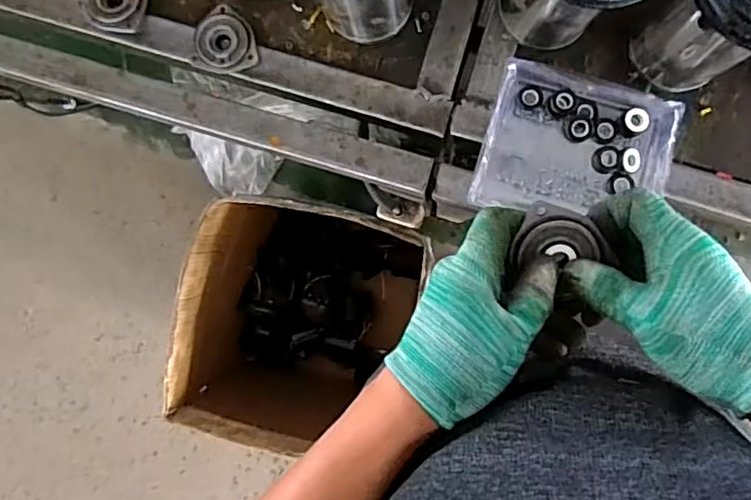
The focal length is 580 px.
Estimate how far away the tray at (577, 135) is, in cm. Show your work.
Endpoints: (486, 127), (668, 179)
Physical span ≈ 18.2 cm
Apparent span = sqrt((668 - 486)^2 + (179 - 127)^2) = 189 px
Distance = focal length * physical span / apparent span = 580 * 18.2 / 189 = 55.9 cm
